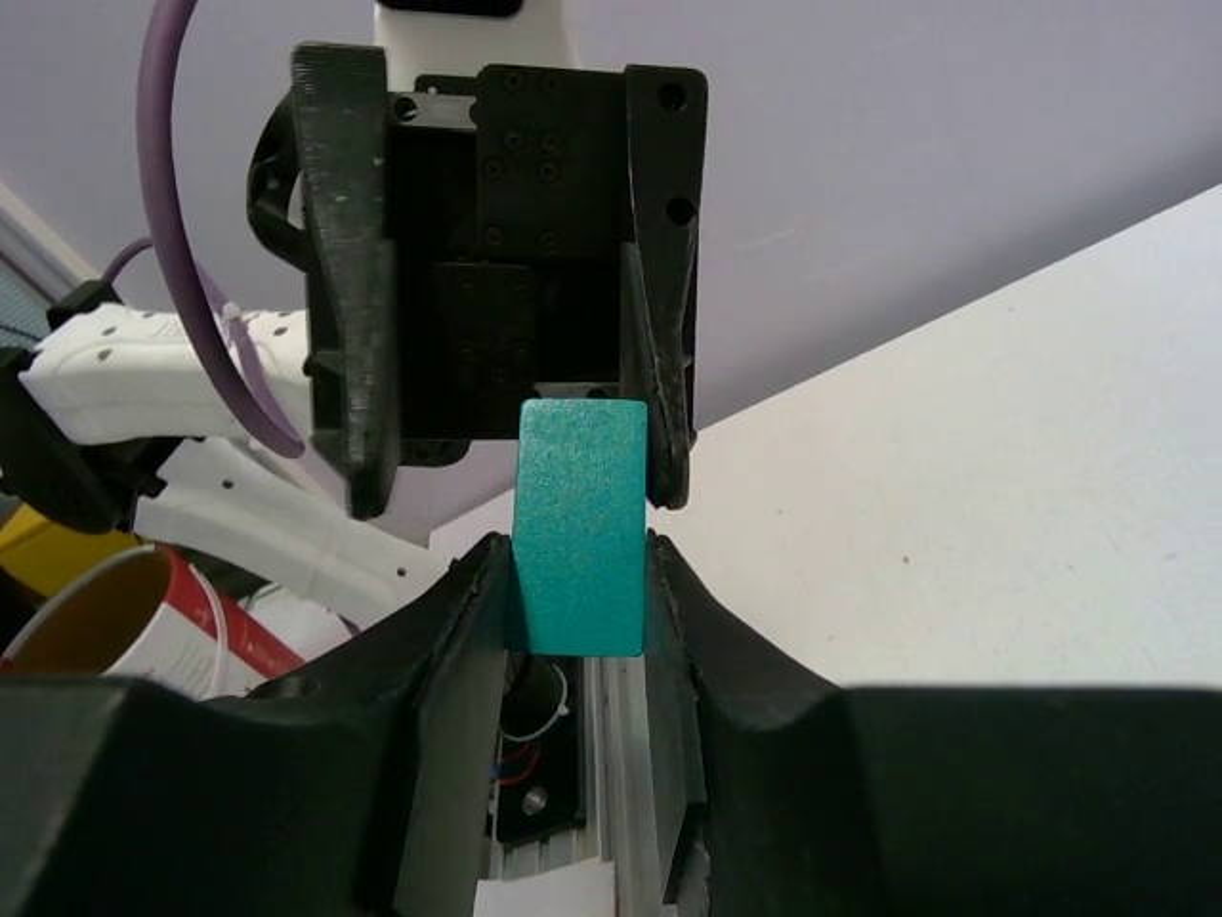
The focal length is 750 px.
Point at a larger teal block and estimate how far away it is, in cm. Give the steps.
Location: (579, 507)
Opposite edges: (579, 400), (579, 656)
Size in the image = 656 − 400 = 256 px
Actual size ≈ 4.9 cm
Depth = focal length × actual size ÷ size in the image = 750 × 4.9 ÷ 256 = 14.4 cm
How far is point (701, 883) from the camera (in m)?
0.073
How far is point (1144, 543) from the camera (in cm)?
45.2
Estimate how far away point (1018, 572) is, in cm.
48.1
